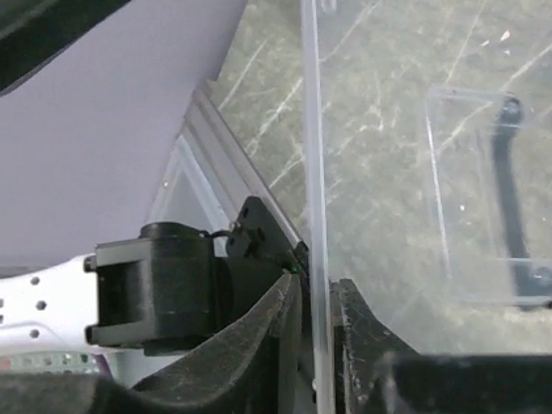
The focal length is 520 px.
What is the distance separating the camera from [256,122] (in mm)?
509

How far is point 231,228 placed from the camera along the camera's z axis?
1.653 ft

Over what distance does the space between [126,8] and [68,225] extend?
0.281 m

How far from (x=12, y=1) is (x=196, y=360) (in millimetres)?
62

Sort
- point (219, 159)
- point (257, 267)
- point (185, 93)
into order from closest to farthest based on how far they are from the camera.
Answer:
point (257, 267)
point (219, 159)
point (185, 93)

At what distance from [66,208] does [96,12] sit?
0.534 meters

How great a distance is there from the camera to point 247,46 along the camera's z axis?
53.7 cm

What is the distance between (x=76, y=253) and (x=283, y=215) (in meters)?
0.367

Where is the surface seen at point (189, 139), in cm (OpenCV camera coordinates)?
(-10.0, -7.9, 62.4)

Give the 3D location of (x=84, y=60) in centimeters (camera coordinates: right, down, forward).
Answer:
(-19.2, -14.7, 54.9)

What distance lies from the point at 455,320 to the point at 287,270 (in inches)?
6.19

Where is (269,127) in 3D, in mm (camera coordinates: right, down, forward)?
(-5, -74, 489)

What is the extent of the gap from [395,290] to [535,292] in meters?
0.101

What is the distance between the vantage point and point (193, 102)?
624 mm

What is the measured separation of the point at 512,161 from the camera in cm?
27.5

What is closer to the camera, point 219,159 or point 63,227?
point 219,159

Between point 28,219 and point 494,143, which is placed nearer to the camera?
point 494,143

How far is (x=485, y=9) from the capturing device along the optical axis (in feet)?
0.980

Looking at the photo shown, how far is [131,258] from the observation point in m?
0.340

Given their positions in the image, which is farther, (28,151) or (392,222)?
(28,151)

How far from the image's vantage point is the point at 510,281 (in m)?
0.269

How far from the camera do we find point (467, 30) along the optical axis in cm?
30.9

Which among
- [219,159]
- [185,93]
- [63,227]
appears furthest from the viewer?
[63,227]
